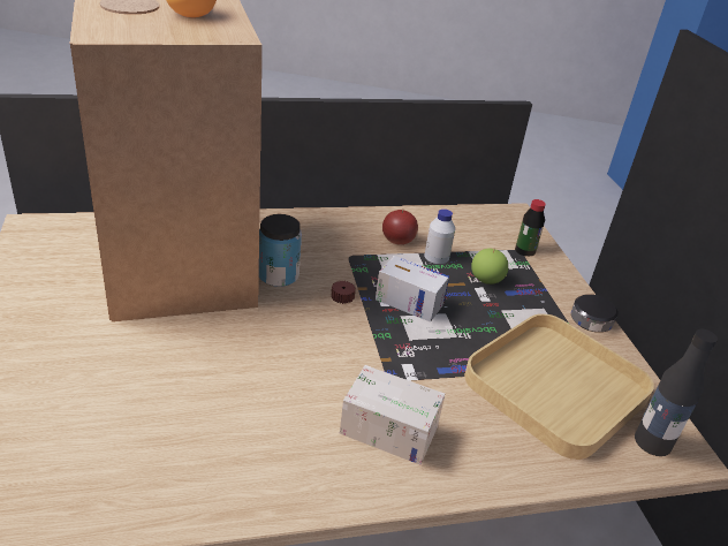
Is pixel (158, 166) more distant from the camera than 520 mm?
(1) Yes
(2) No

1

In the actual world, the bottle at (675, 397) is how far from pixel (265, 306)?
(1) 1160 mm
(2) 1858 mm
(3) 724 mm

3

How far from the camera would you say the bottle at (675, 397) is?
(1) 492 mm
(2) 1068 mm
(3) 227 mm
(4) 2319 mm

2

